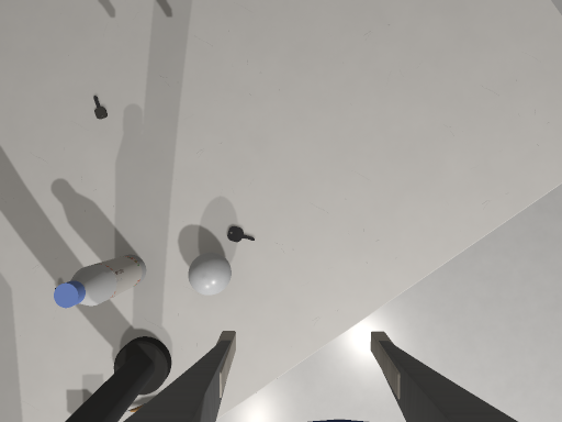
* **the ball @ <210, 274> depth (from camera) (cm):** 43.3
* **the bottle @ <101, 281> depth estimate (cm):** 38.8
* **the key @ <237, 234> depth estimate (cm):** 49.4
* **lens-to-point <37, 53> distance (cm):** 50.2
* **less depth (point <494, 377> vs point <220, 302>):** point <220, 302>
* **depth at point <117, 55> (cm):** 49.9
* **farthest of point <4, 328> and point <126, 392>:** point <4, 328>
